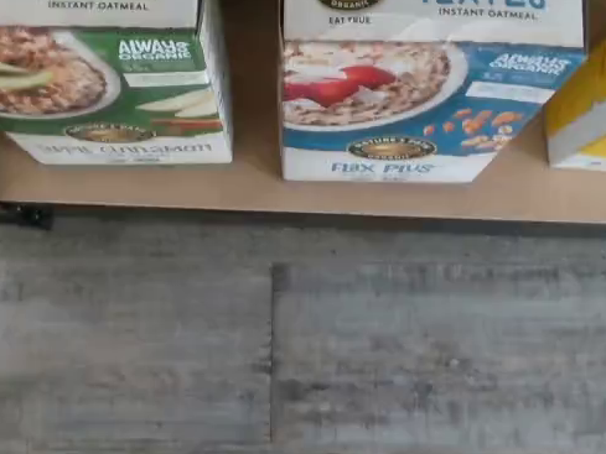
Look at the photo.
Estimate the depth separation of the surface at (171,400) relative to the surface at (381,100).
Answer: Roughly 19.7 centimetres
Estimate the depth separation of the surface at (481,306) relative to the surface at (394,40).
Answer: Roughly 26.7 centimetres
Give an estimate of the distance between the surface at (381,100) and the surface at (394,40).
Answer: Roughly 6.0 centimetres
Along the viewing direction, how far away is the surface at (233,328)?
Answer: Roughly 56.4 centimetres
Straight-line distance, the surface at (233,328) to the surface at (171,400)?
Answer: Roughly 6.9 centimetres
